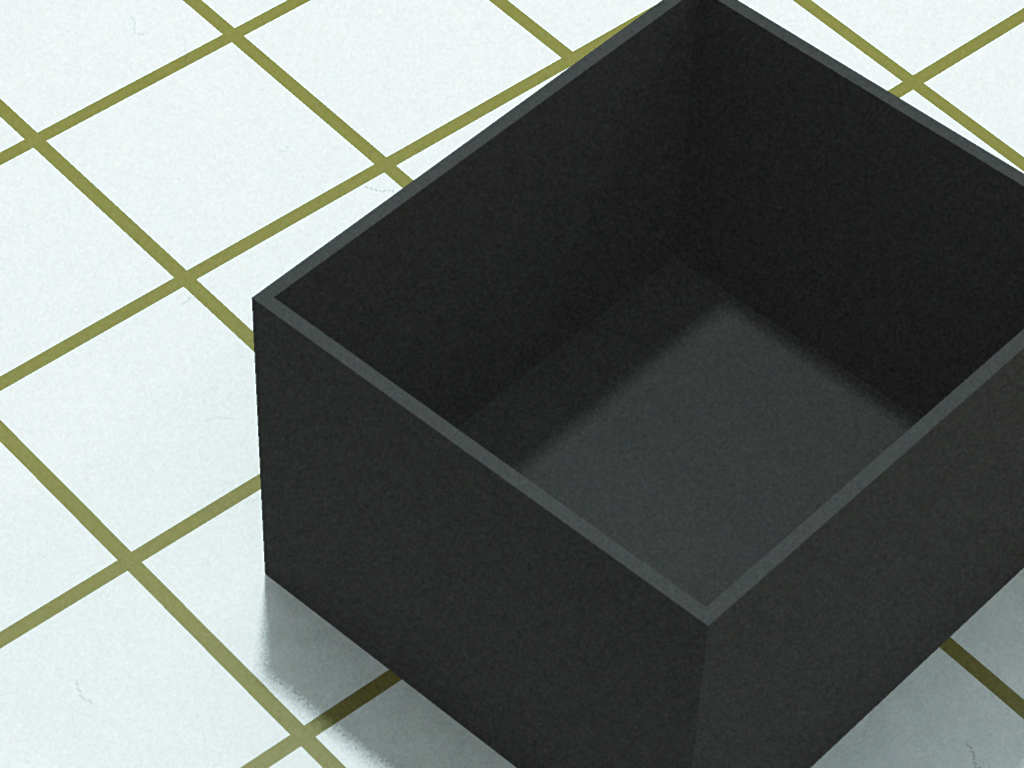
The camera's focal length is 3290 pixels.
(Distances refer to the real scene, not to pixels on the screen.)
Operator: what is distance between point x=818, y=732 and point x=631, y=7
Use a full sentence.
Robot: Going straight from point x=818, y=732 to point x=631, y=7 covers 21.5 cm.
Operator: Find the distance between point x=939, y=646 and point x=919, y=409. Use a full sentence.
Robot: Point x=939, y=646 and point x=919, y=409 sit about 5.7 cm from each other.
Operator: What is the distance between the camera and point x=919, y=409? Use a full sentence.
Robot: Point x=919, y=409 is at a depth of 66.8 cm.
